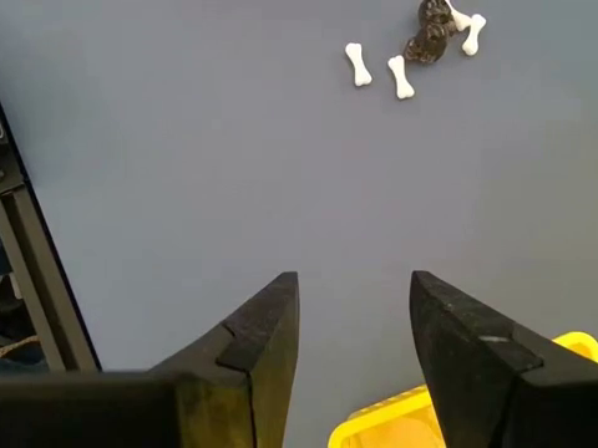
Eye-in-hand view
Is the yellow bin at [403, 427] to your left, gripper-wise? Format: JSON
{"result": false}
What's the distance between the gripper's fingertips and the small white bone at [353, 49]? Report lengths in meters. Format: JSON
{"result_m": 0.169}
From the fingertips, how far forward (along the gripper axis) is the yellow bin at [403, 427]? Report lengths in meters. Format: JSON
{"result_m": 0.056}
